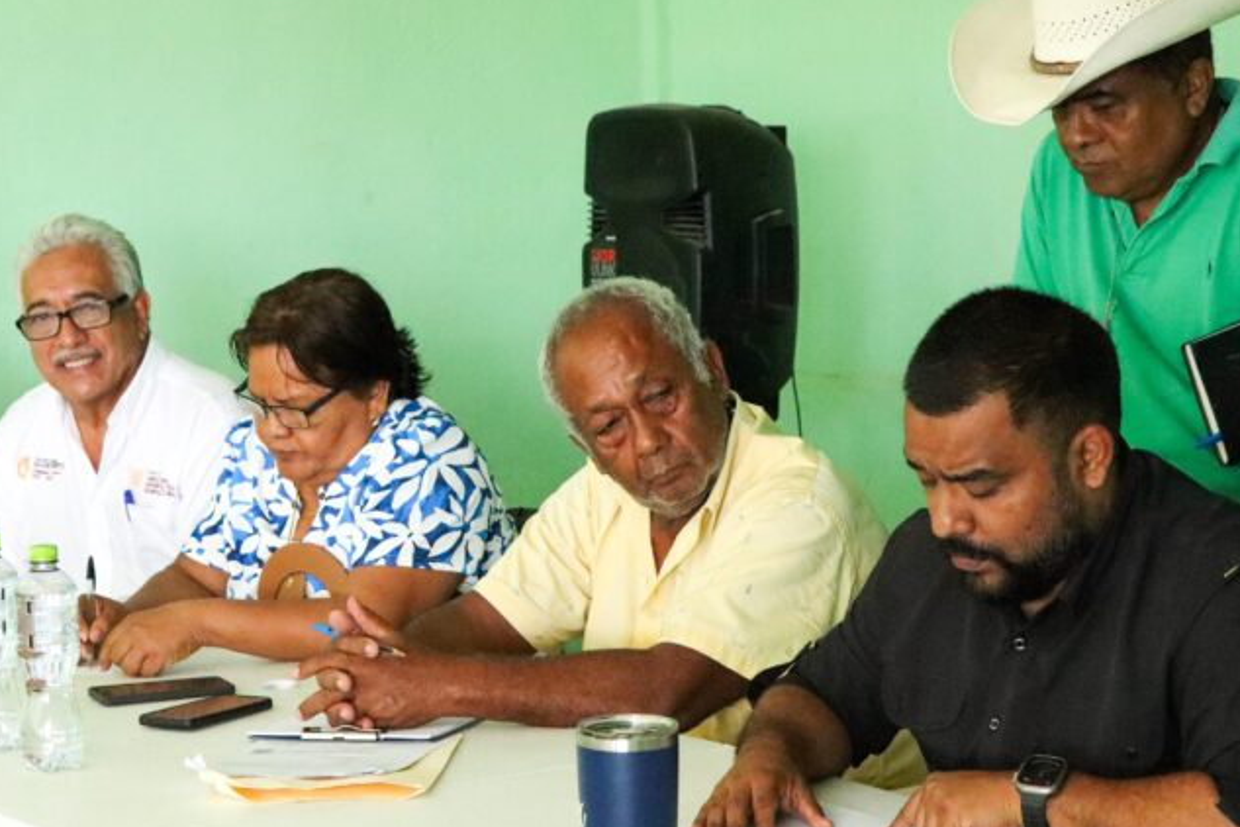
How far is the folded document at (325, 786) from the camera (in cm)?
264.6
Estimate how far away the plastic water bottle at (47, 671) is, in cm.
286.3
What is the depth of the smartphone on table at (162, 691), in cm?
320.5
